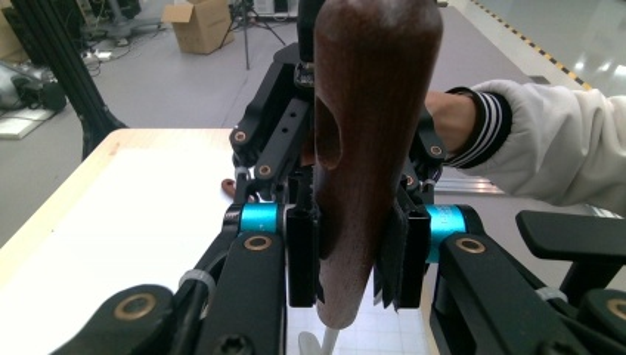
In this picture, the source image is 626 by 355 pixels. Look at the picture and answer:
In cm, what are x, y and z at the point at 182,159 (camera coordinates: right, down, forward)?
(-23.6, -3.2, 57.7)

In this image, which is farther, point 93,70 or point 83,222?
point 93,70

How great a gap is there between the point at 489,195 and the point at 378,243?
5.105 ft

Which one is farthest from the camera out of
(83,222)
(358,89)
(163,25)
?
(163,25)

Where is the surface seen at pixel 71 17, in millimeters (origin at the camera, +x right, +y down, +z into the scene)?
(-2292, -1513, 3016)

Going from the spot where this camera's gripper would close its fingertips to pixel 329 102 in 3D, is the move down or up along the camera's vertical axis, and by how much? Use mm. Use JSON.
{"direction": "up", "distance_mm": 22}

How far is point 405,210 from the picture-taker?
0.080 metres

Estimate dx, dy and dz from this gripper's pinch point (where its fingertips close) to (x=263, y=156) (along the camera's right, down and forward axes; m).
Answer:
(-0.034, -0.017, 0.042)

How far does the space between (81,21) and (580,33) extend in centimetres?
467.1

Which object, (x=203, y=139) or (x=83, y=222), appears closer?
(x=83, y=222)

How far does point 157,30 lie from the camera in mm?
3189

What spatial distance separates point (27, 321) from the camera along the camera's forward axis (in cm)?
35.8

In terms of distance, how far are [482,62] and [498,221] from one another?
64.70 inches

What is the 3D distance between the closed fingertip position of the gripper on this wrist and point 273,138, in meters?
0.060

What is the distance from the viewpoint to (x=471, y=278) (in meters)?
0.061

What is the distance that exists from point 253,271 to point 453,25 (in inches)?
145.93

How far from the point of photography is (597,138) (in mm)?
293

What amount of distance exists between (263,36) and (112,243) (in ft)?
9.583

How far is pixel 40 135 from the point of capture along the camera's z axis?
1809mm

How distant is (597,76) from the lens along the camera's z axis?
2210 mm

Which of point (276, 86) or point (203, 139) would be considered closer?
point (276, 86)

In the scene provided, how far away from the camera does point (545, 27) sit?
9.684ft

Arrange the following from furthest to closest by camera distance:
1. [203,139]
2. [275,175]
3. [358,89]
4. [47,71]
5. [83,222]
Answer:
[47,71], [203,139], [83,222], [275,175], [358,89]

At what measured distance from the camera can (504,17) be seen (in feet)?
10.589

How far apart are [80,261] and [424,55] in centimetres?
50.4

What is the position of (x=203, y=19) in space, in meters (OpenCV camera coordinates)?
(-0.875, -1.242, 2.529)

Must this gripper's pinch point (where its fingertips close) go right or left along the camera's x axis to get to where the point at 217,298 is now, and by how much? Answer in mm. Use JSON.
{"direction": "left", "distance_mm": 26}
